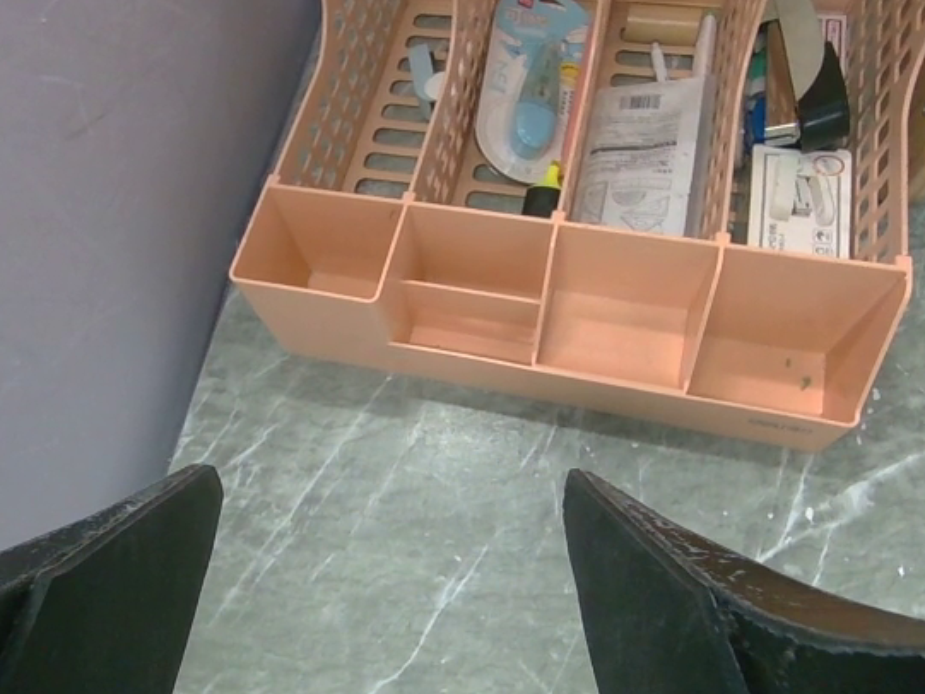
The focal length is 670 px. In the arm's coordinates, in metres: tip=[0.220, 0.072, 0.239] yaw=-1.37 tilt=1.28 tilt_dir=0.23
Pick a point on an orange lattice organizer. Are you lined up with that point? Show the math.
Orange lattice organizer: pixel (351, 250)
Where the gripper would land if it went straight down: (470, 608)
Offset right in the image ≈ -0.065 m
Offset up in the image ≈ 0.208 m
Image right, in the arm's axes = (cos(yaw), sin(yaw)) = (cos(-1.37), sin(-1.37)) = (0.199, -0.980)
Image up, in the arm's axes = (-sin(yaw), cos(yaw)) = (0.980, 0.199)
Move = offset right · image right + offset up · image up = -0.065 · (0.199, -0.980) + 0.208 · (0.980, 0.199) = (0.191, 0.105) m
New position = tip + move = (0.220, 0.072) + (0.191, 0.105) = (0.411, 0.177) m
Distance to move = √(0.191² + 0.105²) = 0.218 m
Lined up (within 0.02 m)? 0.218 ≥ 0.02, so no
